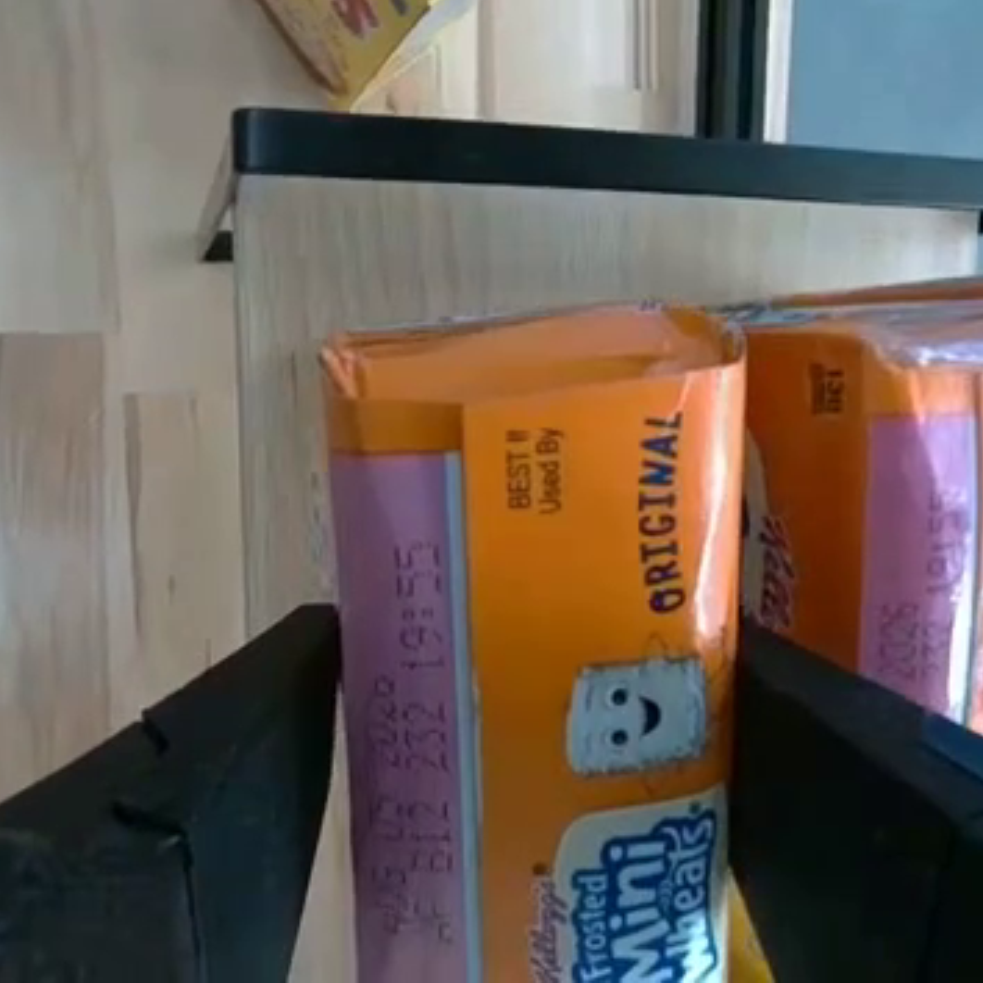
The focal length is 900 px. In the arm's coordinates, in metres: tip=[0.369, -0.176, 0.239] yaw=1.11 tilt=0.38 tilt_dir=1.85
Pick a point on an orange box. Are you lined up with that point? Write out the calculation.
Orange box: pixel (542, 620)
Going straight down, the gripper lands at: (520, 637)
Offset right in the image ≈ -0.008 m (measured in the arm's xy plane; from this camera angle, the point appears right of the landing spot)
Offset up in the image ≈ 0.009 m
Image right, in the arm's axes = (cos(yaw), sin(yaw)) = (cos(1.11), sin(1.11)) = (0.445, 0.896)
Image up, in the arm's axes = (-sin(yaw), cos(yaw)) = (-0.896, 0.445)
Move = offset right × image right + offset up × image up = -0.008 × (0.445, 0.896) + 0.009 × (-0.896, 0.445) = (-0.012, -0.003) m
Goal = tip + move = (0.369, -0.176) + (-0.012, -0.003) = (0.357, -0.179) m
Length of the move = √((-0.012)² + (-0.003)²) = 0.012 m
Lined up (within 0.02 m)? 0.012 < 0.02, so yes
